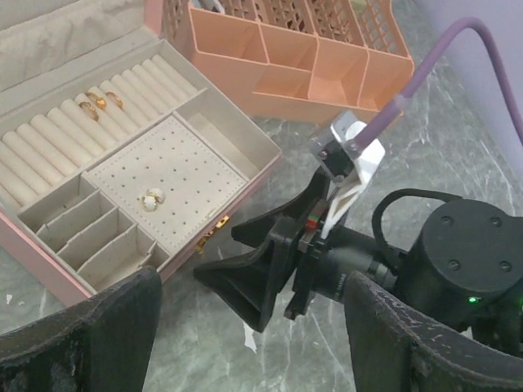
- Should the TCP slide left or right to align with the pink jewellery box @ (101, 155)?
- Left.
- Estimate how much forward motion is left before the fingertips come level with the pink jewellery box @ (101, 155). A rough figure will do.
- 7in.
